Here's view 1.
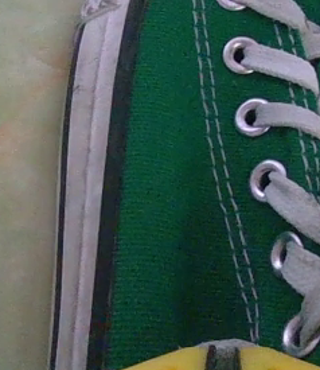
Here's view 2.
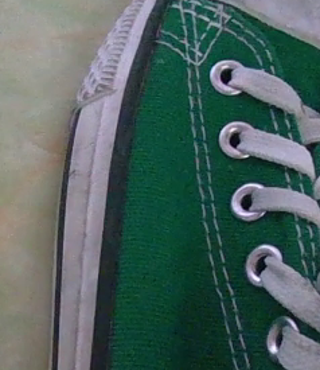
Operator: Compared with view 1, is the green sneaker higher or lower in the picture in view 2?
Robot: lower
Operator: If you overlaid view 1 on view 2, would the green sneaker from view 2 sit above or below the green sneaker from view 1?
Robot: below
